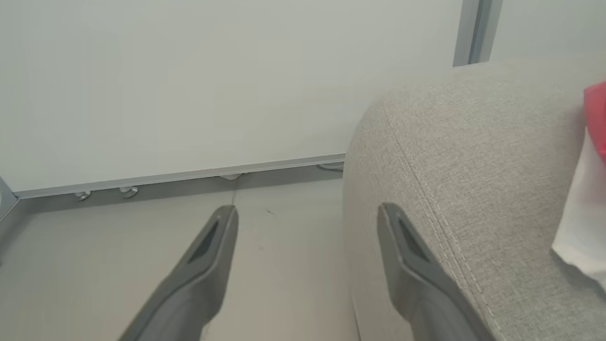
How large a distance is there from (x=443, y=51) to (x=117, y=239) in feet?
2.496

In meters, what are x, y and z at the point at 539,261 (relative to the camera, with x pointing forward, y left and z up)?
(0.168, -0.118, -0.046)

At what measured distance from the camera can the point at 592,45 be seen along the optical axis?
0.662 m

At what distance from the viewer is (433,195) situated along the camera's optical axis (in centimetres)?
23.7

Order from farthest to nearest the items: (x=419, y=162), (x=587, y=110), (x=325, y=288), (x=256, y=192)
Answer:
1. (x=256, y=192)
2. (x=325, y=288)
3. (x=419, y=162)
4. (x=587, y=110)

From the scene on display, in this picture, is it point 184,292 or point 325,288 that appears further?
point 325,288

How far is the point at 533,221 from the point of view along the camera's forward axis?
0.185 meters

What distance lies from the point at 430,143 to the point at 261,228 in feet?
1.647

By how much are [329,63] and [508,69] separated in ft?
1.163

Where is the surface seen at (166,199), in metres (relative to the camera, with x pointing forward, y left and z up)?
(0.829, 0.329, -0.070)

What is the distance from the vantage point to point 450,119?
0.288 m

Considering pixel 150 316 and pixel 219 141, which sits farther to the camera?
pixel 219 141

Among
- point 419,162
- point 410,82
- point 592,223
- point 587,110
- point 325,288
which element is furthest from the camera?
point 325,288

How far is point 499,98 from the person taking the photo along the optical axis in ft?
0.952

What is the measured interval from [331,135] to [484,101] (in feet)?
1.493

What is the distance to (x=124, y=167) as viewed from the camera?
74.6 cm

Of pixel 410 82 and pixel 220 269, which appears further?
pixel 410 82

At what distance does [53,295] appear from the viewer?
0.627 m

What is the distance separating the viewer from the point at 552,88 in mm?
287

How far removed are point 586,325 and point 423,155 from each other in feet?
0.506

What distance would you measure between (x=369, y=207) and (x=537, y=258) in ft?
0.483

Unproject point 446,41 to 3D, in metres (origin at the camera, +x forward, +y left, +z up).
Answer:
(0.639, -0.263, 0.237)

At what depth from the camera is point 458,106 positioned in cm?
30.0
